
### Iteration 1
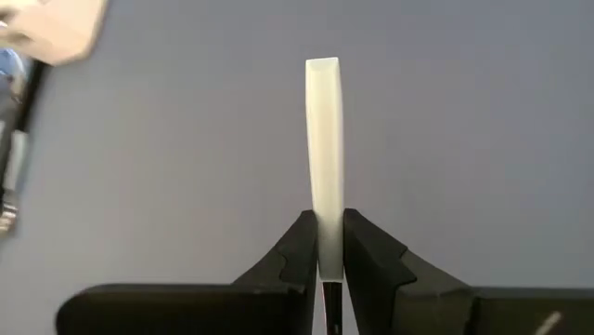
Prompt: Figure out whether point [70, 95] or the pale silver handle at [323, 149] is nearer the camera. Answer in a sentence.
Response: Weighing the pale silver handle at [323, 149] against point [70, 95] for camera distance, the nearer is the pale silver handle at [323, 149].

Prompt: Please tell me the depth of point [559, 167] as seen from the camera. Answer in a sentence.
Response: Point [559, 167] is at a depth of 144 mm.

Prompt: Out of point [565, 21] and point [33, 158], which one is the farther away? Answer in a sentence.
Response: Of point [565, 21] and point [33, 158], the more distant from the viewpoint is point [33, 158].


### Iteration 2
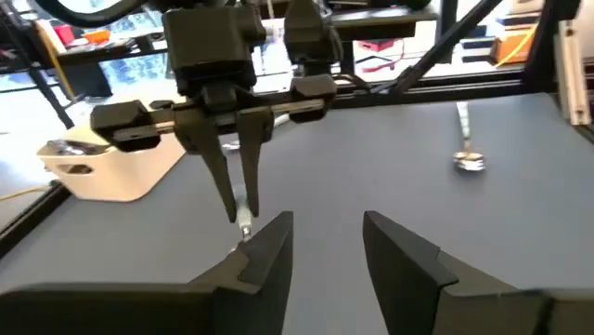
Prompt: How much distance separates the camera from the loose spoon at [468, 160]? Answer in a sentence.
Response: The z-distance from the camera to the loose spoon at [468, 160] is 364 mm.

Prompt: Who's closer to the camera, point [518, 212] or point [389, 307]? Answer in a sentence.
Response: Comparing how far point [518, 212] and point [389, 307] are from the camera, the nearer is point [389, 307].

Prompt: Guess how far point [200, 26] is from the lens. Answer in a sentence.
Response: The distance from the camera to point [200, 26] is 170 mm.

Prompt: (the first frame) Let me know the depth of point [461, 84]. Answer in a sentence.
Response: The depth of point [461, 84] is 175 mm.

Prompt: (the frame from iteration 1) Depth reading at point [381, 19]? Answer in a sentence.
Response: The z-distance from the camera to point [381, 19] is 212 mm.

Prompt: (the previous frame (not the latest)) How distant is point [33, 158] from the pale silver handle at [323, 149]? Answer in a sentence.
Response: The vector from the pale silver handle at [323, 149] to point [33, 158] has a length of 504 mm.

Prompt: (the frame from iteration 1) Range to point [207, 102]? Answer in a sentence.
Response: The range from the camera to point [207, 102] is 275 mm.

